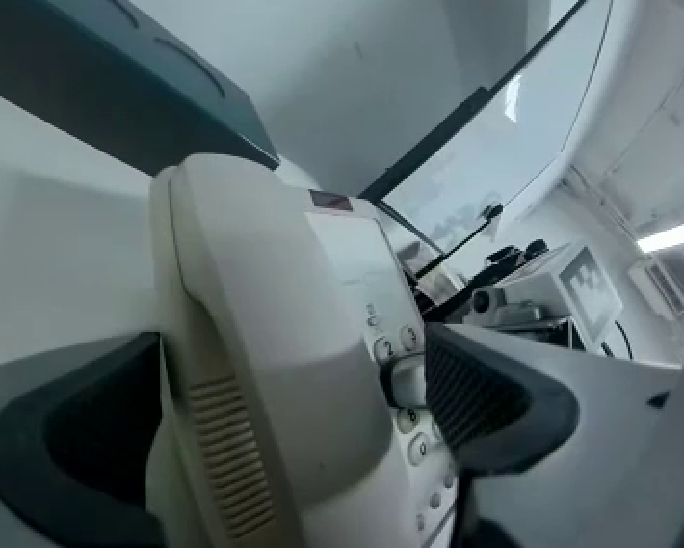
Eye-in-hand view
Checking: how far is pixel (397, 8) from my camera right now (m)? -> From where the picture was taken, pixel (397, 8) is about 0.492 meters away.
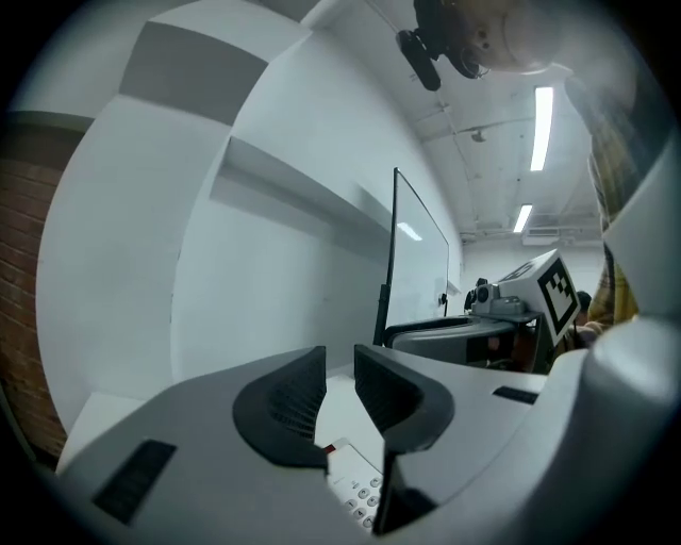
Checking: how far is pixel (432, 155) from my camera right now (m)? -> From where the picture was taken, pixel (432, 155) is about 1.578 meters away.
